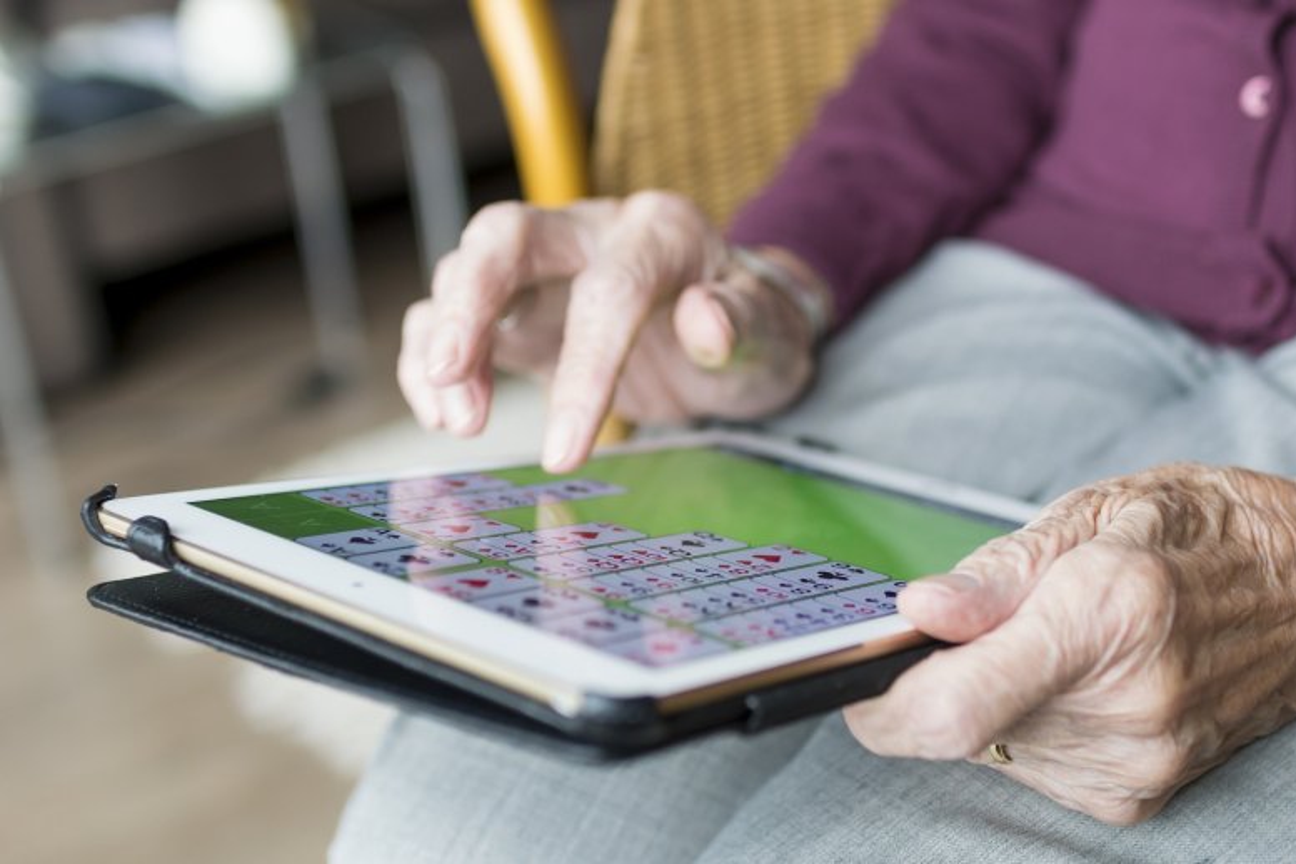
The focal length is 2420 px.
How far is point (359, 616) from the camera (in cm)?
62.7
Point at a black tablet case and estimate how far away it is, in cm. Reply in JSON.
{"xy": [434, 679], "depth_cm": 62.3}
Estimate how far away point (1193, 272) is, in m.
0.907
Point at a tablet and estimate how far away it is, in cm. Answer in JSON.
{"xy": [601, 566], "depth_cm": 69.4}
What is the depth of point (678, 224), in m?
0.860
